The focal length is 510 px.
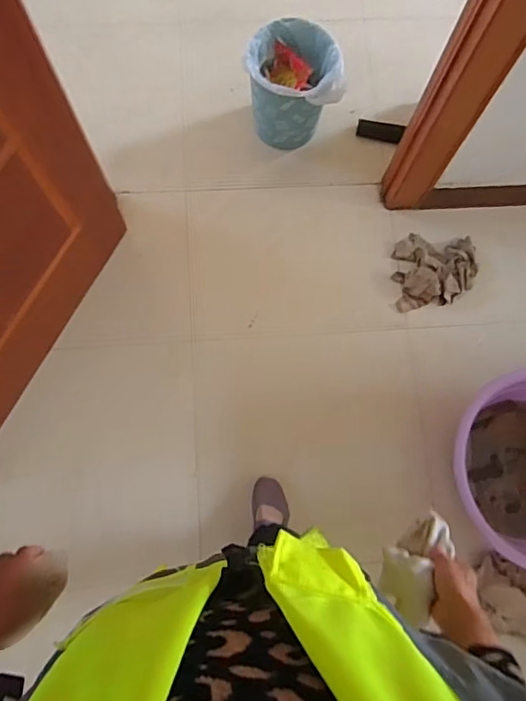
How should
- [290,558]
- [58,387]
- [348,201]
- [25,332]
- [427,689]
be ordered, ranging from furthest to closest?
[348,201], [58,387], [25,332], [290,558], [427,689]

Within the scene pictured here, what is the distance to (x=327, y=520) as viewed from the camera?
53.81 inches

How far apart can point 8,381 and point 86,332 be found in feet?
0.78

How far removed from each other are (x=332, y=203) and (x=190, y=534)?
1.00 meters

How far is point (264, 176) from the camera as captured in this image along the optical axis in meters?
1.65

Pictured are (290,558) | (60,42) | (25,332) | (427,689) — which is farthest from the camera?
(60,42)

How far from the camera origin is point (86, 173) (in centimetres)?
111.3

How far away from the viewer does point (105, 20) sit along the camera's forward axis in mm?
1741

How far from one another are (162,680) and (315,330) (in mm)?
1240

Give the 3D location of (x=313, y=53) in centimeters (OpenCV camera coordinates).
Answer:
(13.7, -80.9, 138.6)

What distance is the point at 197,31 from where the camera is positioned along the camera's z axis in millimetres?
1780

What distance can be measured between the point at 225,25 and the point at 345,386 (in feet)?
4.41

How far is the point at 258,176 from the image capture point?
165.0cm

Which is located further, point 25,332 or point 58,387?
point 58,387

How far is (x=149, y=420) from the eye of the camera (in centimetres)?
137.4

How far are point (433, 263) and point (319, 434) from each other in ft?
1.92

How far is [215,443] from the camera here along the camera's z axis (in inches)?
53.55

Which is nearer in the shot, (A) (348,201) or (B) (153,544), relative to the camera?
(B) (153,544)

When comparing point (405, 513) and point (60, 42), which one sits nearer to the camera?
point (405, 513)

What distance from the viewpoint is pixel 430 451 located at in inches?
53.57

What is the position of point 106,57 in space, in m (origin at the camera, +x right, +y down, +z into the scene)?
(-0.526, -0.984, 1.705)

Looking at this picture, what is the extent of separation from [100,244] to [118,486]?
641mm

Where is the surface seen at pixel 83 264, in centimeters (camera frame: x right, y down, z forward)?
(-46.4, -22.4, 131.8)
